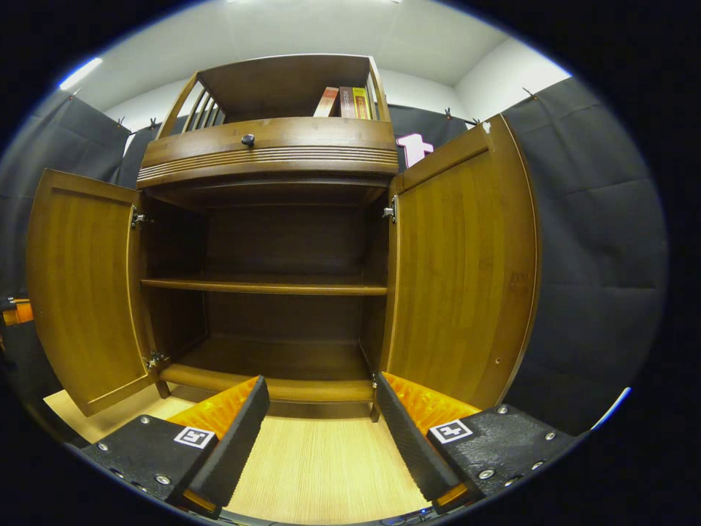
The surface at (112, 264) is at a depth of 0.180m.
Relative to the camera, the shoe cabinet near (271, 241) sits at a depth of 0.480m.
Seen from the camera, the surface at (453, 360) lies at a depth of 0.150m.
From the viewpoint of this photo, the surface at (450, 210) is 0.167m away.
As far as I can tell, the surface at (399, 348) is 0.242m from the camera.
The estimated distance from the shoe cabinet near (271, 241) to the surface at (328, 338) is 0.280m.
The depth of the surface at (117, 272) is 0.191m.
